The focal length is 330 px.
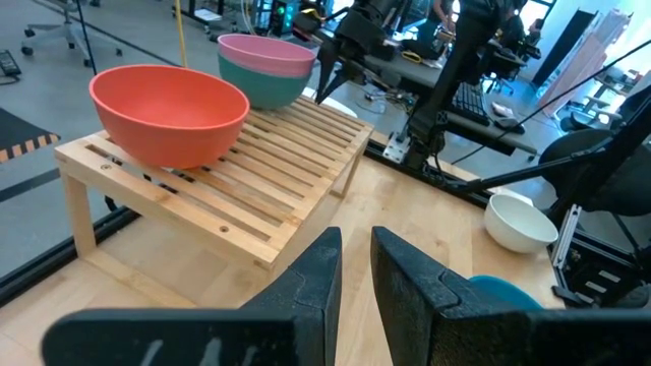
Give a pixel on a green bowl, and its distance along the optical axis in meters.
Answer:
[267,89], 0.484 meters

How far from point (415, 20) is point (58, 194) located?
180.4cm

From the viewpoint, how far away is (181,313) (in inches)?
1.35

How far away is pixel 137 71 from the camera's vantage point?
361mm

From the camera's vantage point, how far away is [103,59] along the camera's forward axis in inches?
111.10

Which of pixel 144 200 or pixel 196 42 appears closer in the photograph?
pixel 144 200

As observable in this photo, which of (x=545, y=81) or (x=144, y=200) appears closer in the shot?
(x=144, y=200)

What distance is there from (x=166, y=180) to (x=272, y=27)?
16.948ft

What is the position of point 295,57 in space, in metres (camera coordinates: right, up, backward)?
(-0.054, 0.214, -0.544)

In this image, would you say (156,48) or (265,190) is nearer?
(265,190)

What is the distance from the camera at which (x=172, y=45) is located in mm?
3498

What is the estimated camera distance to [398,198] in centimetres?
75.1

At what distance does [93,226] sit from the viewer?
0.413 m

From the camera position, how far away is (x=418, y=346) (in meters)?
0.066

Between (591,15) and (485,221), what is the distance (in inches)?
207.22

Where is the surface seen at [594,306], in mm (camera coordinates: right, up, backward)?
(663, -299, -810)

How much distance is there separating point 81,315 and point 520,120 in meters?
1.471

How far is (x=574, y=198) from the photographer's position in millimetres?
745
